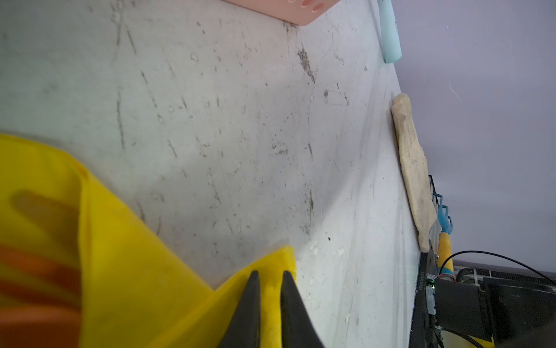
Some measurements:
Question: Let me know whether point (482, 331) is farther from the camera than 0.1 m. (yes/no)
Answer: yes

Question: How far from the camera would you say point (342, 246) is? Answer in m.
Answer: 0.165

Question: Under 0.23 m from the camera, point (425, 12)? (yes/no)
Answer: no

Question: Need the farther of point (238, 234) and point (371, 48) from the camera.
Answer: point (371, 48)

Question: Next: point (237, 253) or point (446, 273), which is closer to the camera?
Answer: point (237, 253)

Question: dist point (425, 12) to point (371, 48)? Answer in m.
Answer: 0.211

Question: If you measured straight from point (237, 253) to point (446, 273) with a ruler, what would you get? Answer in m.
Answer: 0.445

